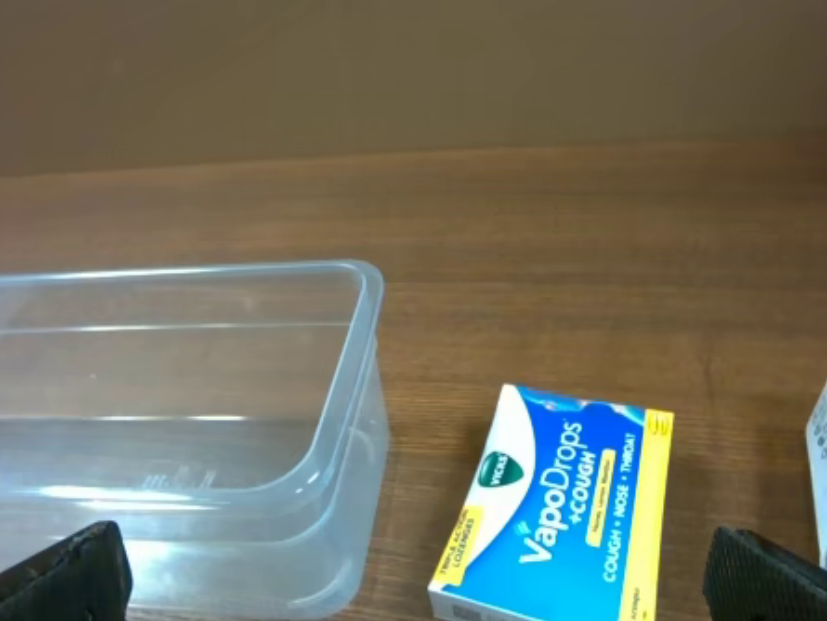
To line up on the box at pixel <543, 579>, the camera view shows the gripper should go down.
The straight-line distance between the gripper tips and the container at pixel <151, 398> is 12 inches.
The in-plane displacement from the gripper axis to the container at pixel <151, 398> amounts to 6 inches left and 4 inches down.
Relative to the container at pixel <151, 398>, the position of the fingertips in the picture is lower.
